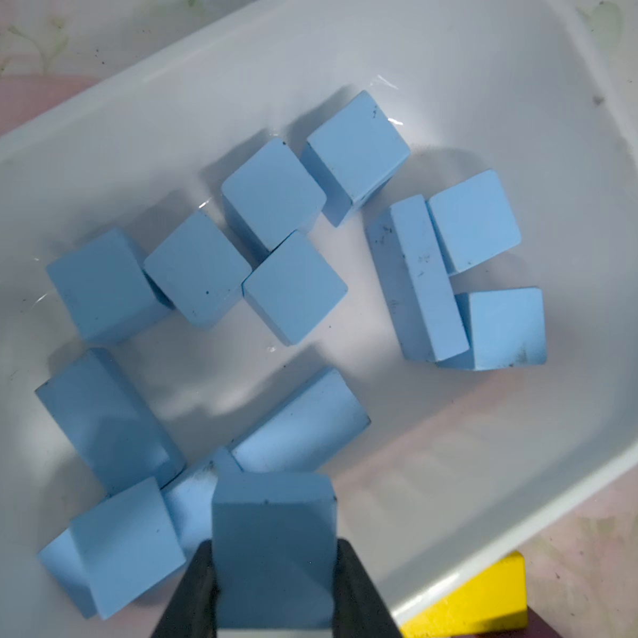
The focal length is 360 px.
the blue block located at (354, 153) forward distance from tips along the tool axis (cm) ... 9.2
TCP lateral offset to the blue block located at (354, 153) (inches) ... right by 1.2
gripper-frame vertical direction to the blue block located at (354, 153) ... up
